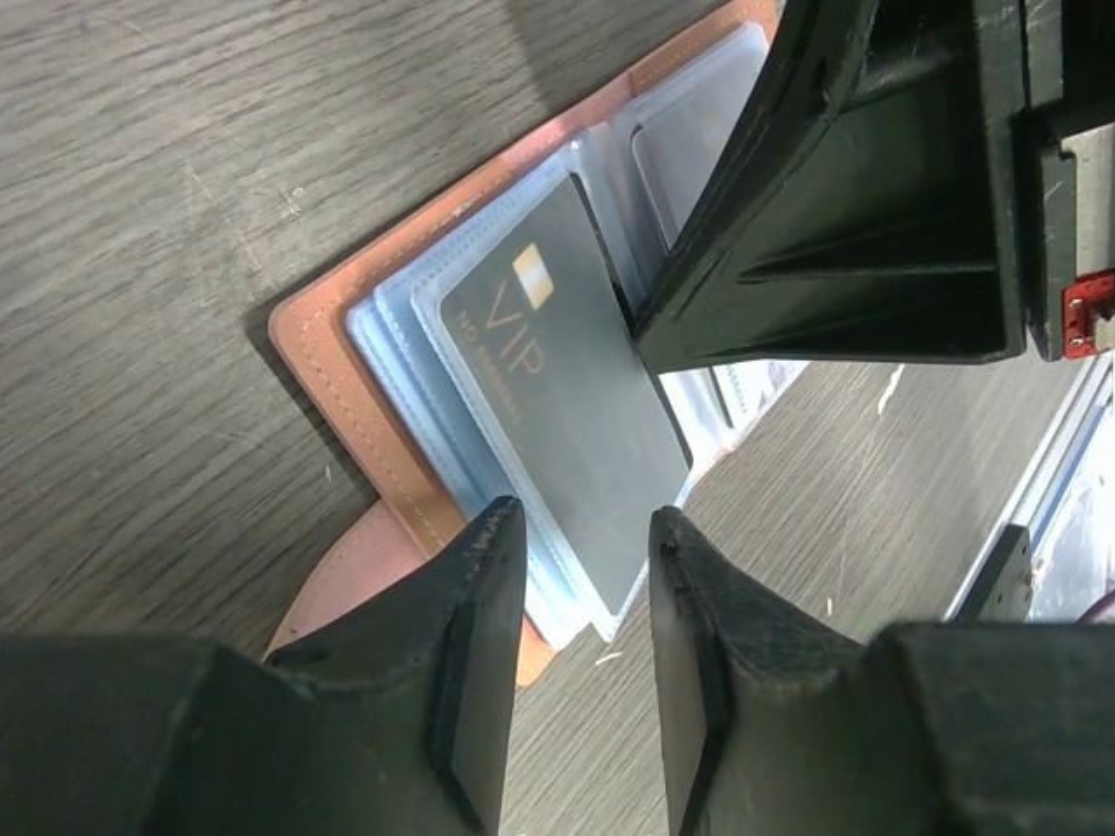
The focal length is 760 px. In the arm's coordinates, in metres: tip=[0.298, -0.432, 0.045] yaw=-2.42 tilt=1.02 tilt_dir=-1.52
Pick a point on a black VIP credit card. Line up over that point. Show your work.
Black VIP credit card: pixel (532, 312)
Going straight down, the gripper lands at: (548, 504)
Gap right in the image ≈ -0.003 m
Gap up in the image ≈ 0.039 m
Image right, in the arm's axes = (cos(yaw), sin(yaw)) = (cos(-2.42), sin(-2.42)) = (-0.751, -0.661)
Image up, in the arm's axes = (-sin(yaw), cos(yaw)) = (0.661, -0.751)
Move = gap right × image right + gap up × image up = -0.003 × (-0.751, -0.661) + 0.039 × (0.661, -0.751) = (0.028, -0.027) m
New position = tip + move = (0.298, -0.432) + (0.028, -0.027) = (0.326, -0.459) m
Length of the move = √(0.028² + (-0.027)²) = 0.039 m
Lined up already (within 0.02 m)? 0.039 ≥ 0.02, so no
